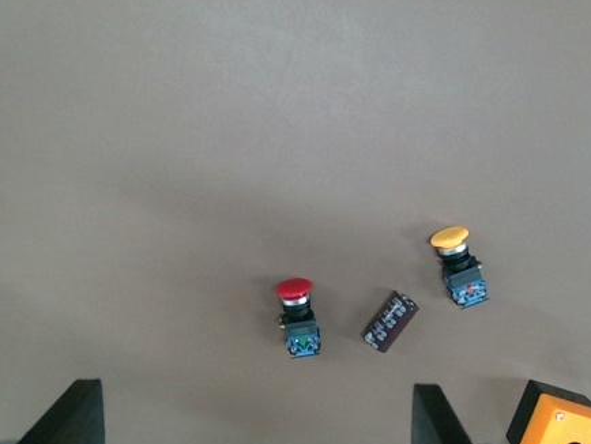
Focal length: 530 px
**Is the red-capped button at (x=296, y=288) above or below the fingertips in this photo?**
Above

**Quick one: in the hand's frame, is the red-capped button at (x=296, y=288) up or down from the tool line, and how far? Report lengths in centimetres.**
Down by 7.1cm

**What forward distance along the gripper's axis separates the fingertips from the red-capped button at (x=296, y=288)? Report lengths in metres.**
Roughly 0.379m

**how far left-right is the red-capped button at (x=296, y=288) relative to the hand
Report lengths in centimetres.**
Right by 1.3cm

